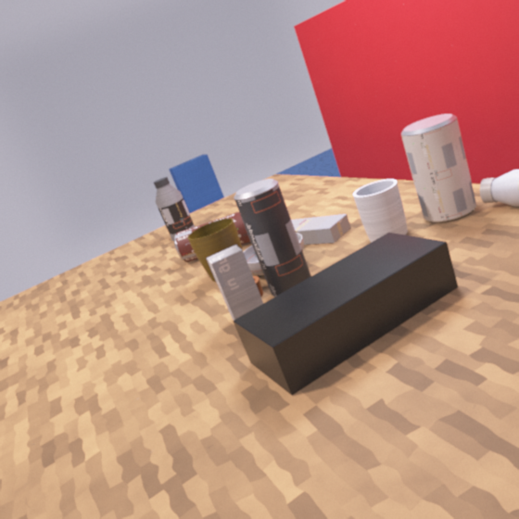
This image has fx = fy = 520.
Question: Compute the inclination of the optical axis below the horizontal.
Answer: Approximately 19°.

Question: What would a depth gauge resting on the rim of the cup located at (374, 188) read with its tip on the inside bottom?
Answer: Approximately 61 millimetres.

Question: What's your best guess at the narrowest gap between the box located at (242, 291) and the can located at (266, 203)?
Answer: Approximately 18 millimetres.

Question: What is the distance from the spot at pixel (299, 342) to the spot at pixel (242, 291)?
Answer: Approximately 167 millimetres.

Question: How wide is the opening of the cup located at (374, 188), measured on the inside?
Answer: Approximately 50 millimetres.

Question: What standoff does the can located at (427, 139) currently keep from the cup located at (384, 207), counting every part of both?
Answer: Approximately 22 millimetres.

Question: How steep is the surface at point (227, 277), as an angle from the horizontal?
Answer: Approximately 90°.

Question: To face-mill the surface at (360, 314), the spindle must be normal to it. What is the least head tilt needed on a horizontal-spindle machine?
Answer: Approximately 0°.

